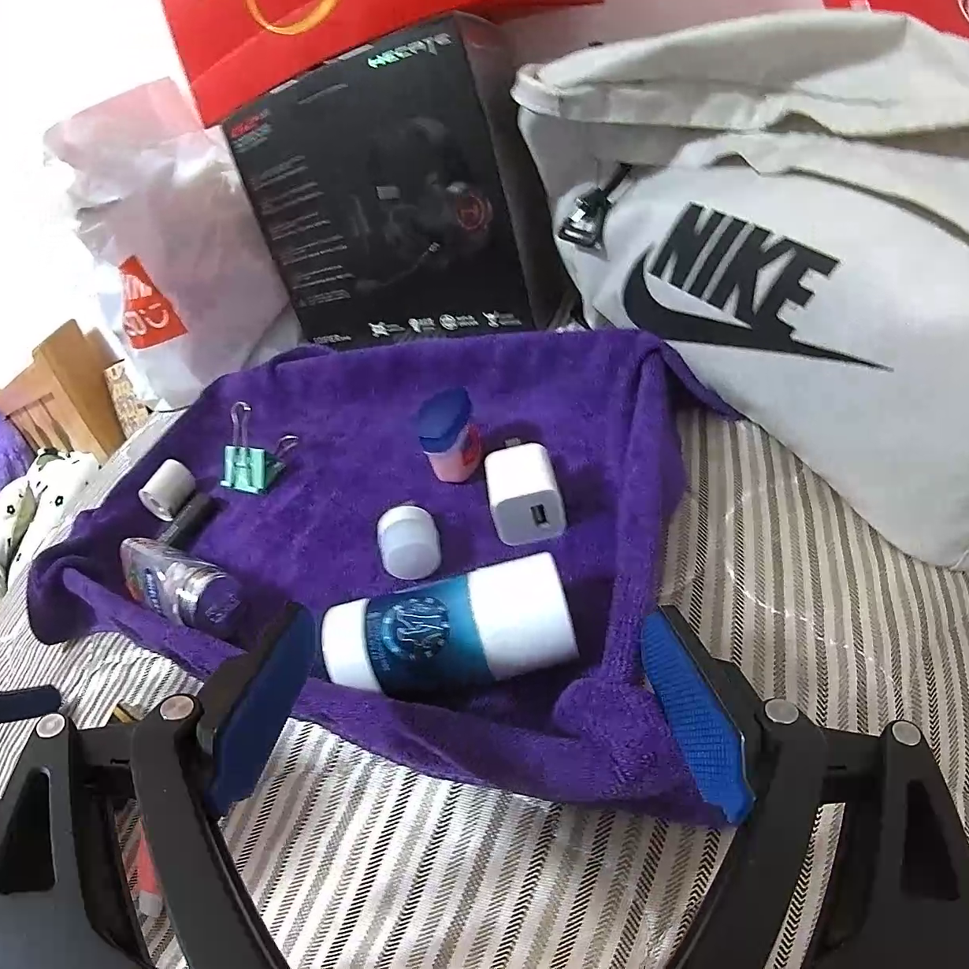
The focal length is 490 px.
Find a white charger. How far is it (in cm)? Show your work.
Pixel: (528, 508)
Endpoints: (488, 499), (557, 484)
Apparent size = sqrt((557 - 488)**2 + (499 - 484)**2) = 71 px
Actual size ~ 2.6 cm
Depth = focal length * actual size / apparent size = 490 * 2.6 / 71 = 17.9 cm
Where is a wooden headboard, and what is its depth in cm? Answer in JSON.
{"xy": [81, 416], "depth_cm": 67.8}
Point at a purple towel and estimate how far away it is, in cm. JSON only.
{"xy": [580, 732], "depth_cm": 10.1}
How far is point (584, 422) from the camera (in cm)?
23.1
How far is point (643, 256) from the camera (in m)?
0.21
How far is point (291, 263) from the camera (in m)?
0.34
